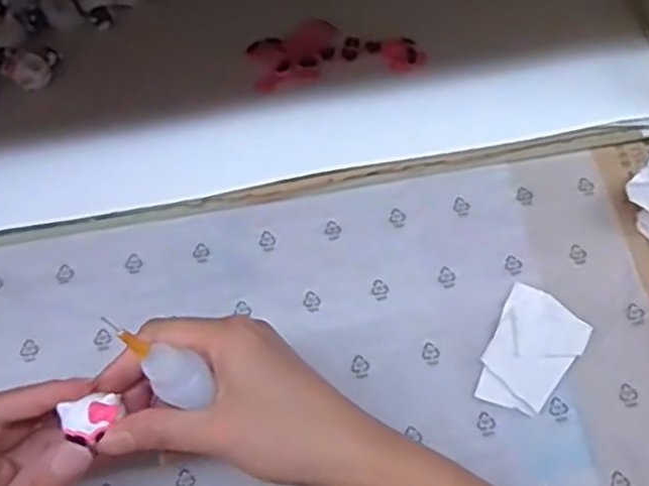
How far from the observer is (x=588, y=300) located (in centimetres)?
40.2

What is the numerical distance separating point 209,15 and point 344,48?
0.100 metres

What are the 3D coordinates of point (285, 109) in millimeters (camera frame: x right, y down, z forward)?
(-24, -84, 455)

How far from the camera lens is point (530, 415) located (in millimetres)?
373

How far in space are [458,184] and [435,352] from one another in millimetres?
106

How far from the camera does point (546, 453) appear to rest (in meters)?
0.368

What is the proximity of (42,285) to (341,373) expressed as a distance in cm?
17.8

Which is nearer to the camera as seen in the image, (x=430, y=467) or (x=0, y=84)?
(x=430, y=467)

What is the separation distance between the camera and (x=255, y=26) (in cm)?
50.3

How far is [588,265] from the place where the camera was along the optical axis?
413 millimetres

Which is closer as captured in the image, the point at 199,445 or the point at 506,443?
the point at 199,445

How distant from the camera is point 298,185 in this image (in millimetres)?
433

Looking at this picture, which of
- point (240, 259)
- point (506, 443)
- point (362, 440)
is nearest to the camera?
point (362, 440)

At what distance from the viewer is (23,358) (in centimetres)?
40.3

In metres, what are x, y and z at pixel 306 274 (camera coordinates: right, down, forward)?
(-0.010, 0.018, 0.417)

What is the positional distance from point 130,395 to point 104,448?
0.089 ft

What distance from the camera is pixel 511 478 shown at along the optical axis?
36.6 cm

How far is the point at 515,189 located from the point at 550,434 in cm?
14.6

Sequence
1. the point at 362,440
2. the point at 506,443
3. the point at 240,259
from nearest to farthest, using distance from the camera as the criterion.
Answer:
the point at 362,440
the point at 506,443
the point at 240,259

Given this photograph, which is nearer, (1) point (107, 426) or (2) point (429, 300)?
(1) point (107, 426)

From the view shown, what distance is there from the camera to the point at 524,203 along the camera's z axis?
1.414ft

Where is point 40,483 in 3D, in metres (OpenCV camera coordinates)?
(-0.114, 0.097, 0.297)

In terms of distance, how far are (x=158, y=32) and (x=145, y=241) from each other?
0.494 ft
